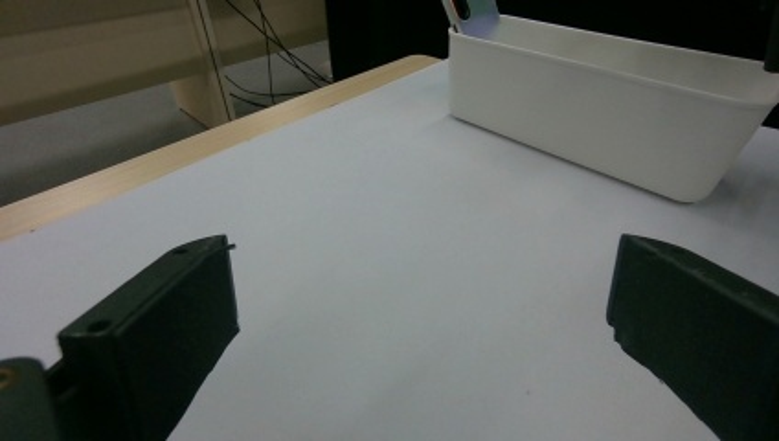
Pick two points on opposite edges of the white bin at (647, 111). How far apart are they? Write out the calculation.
True size ≈ 25.6 cm
Opposite edges: (451, 82), (749, 137)
Apparent size = √((749 − 451)² + (137 − 82)²) = 303 px
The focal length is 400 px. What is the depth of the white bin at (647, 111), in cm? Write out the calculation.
Distance = focal length × true size / apparent size = 400 × 25.6 / 303 = 33.8 cm
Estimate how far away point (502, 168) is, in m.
0.386
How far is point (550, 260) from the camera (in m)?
0.292
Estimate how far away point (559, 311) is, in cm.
25.6
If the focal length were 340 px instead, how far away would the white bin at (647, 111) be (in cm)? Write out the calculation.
Distance = focal length × true size / apparent size = 340 × 25.6 / 303 = 28.7 cm
